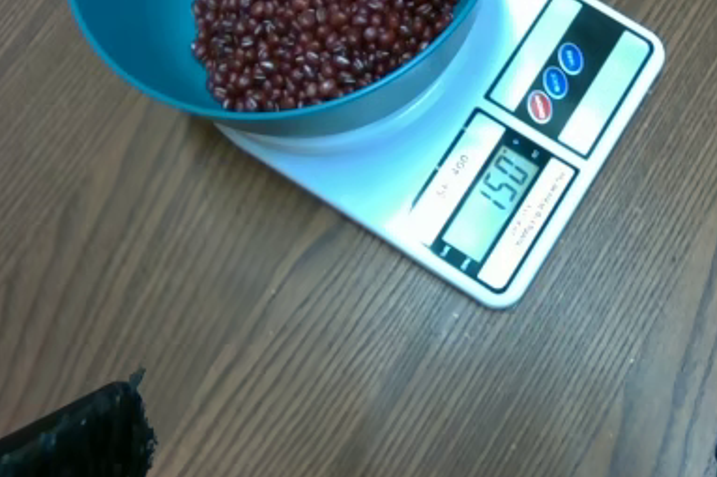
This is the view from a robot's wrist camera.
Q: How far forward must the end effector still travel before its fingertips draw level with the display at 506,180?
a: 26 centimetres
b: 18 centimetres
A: b
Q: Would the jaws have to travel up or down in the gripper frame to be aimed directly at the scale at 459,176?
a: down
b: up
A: a
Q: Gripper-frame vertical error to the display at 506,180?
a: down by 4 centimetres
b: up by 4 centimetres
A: a
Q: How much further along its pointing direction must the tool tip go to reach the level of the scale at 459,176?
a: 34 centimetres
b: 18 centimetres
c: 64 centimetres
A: b
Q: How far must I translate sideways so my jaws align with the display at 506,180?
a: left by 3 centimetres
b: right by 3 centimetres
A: b
